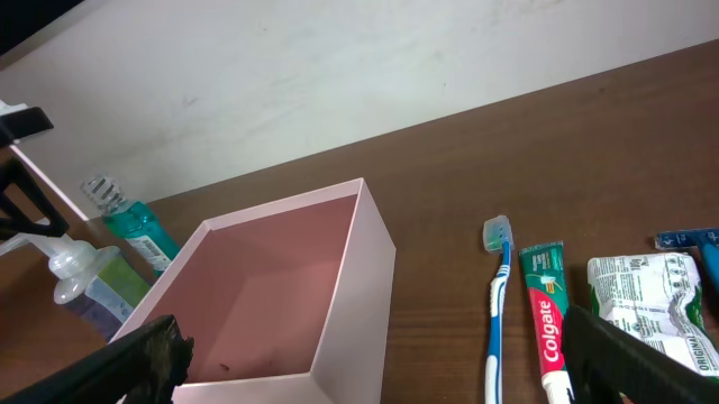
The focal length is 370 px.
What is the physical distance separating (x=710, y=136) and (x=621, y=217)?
0.445 ft

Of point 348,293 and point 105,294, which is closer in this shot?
point 348,293

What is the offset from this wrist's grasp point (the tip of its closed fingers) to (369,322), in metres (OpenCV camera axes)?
(0.010, 0.056, 0.177)

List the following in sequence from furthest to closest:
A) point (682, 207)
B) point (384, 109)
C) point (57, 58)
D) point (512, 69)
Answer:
1. point (57, 58)
2. point (384, 109)
3. point (512, 69)
4. point (682, 207)

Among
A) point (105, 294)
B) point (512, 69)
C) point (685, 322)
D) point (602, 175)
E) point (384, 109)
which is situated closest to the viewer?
point (685, 322)

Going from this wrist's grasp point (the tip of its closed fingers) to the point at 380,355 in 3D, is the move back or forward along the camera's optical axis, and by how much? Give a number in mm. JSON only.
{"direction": "forward", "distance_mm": 185}

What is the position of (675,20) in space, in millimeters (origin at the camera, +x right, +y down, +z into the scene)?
(413, -233, 468)

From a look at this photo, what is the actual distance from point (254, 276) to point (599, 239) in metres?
0.357

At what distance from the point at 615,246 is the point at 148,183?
0.884 m

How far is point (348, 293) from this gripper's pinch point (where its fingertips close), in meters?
0.159

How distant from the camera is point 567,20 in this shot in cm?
49.1

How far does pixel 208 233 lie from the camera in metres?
0.392

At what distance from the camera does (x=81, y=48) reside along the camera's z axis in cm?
66.6

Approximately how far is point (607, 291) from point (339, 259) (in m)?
0.251

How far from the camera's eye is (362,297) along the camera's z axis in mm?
270

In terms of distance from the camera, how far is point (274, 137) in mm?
697

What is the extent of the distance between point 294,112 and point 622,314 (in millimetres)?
567

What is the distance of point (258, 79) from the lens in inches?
24.86

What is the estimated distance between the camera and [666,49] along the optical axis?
1.602 ft

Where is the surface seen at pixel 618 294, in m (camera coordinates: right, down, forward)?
(0.158, 0.057, 0.218)

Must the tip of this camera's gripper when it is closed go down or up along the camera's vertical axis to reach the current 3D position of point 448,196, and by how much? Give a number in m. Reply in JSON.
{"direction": "up", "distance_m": 0.039}

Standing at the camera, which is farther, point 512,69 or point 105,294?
point 512,69

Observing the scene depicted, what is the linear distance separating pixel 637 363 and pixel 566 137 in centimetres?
42.2

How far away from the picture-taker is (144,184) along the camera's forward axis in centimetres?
84.4

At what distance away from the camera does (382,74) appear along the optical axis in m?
0.585

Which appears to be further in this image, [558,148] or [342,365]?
[558,148]

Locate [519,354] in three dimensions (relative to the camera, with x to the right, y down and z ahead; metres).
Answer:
(0.110, 0.103, 0.244)
